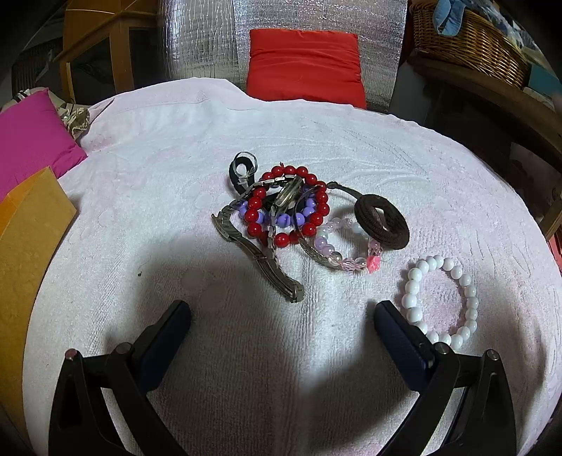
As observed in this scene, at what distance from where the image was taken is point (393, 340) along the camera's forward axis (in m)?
0.079

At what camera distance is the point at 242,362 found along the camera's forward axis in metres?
0.088

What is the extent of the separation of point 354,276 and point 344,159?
0.142 meters

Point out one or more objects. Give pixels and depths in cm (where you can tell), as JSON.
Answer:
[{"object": "red cushion", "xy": [304, 65], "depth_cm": 51.9}, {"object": "separate white bead bracelet", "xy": [440, 298]}]

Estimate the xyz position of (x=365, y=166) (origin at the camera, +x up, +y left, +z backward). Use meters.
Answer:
(0.077, -0.088, -0.201)

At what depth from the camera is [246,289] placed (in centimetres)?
11.5

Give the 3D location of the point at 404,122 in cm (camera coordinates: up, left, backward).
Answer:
(27.3, -28.4, -38.1)

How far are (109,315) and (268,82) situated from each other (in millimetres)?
691

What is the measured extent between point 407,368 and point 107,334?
157 mm

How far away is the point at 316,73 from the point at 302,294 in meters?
0.703

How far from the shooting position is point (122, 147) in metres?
0.280

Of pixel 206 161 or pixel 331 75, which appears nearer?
pixel 206 161

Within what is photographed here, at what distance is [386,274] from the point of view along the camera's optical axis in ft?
0.391

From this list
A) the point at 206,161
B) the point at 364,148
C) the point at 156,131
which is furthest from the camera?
the point at 156,131

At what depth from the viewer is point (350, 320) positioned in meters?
0.102

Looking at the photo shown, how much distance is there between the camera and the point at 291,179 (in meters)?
0.143

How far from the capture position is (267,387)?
8.0cm

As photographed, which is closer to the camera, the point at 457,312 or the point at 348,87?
the point at 457,312
